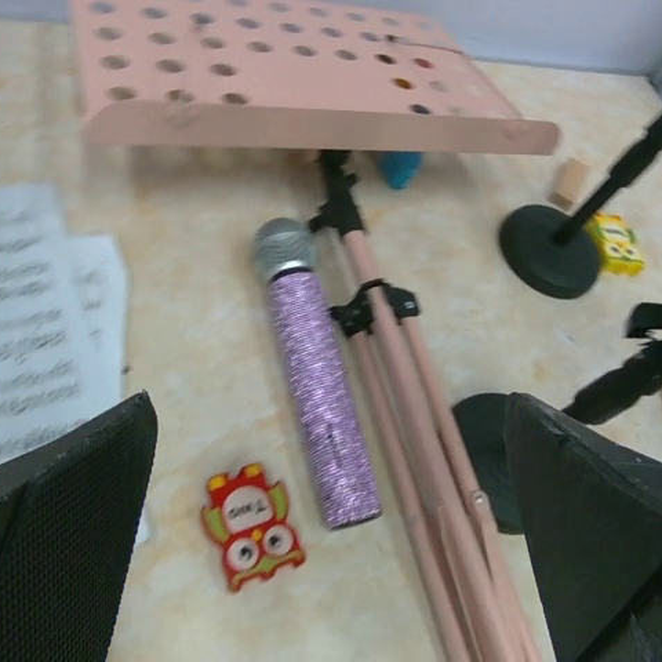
Q1. If the camera pans steadily, which direction, left or right, makes the wooden block near (571, 173) drop out of view soonest?
1) left
2) right
A1. 1

Q2. Were the two exactly the same model, which would appear tinier in this gripper's view, the purple-glitter microphone or the wooden block near (571, 173)?
1) the wooden block
2) the purple-glitter microphone
A2. 1

Q3. If the yellow toy near (611, 233) is nudged a bit to the right in the camera view, does the horizontal gap between it and the purple-glitter microphone shrink?
1) yes
2) no
A3. 2

Q4. Which way would a fan aimed from the purple-glitter microphone at the wooden block near (571, 173) push the air, left or right as seen by the camera?
1) left
2) right
A4. 2

Q5. If the robot visits the red owl toy near (246, 516) first and then the yellow toy near (611, 233), which way does it travel between them, left or right?
1) right
2) left
A5. 1

Q6. If the purple-glitter microphone were perfectly sharp in this shot, would any blur on the wooden block near (571, 173) come from it being behind the focus or in front of the focus?
1) behind the focus
2) in front of the focus
A6. 1

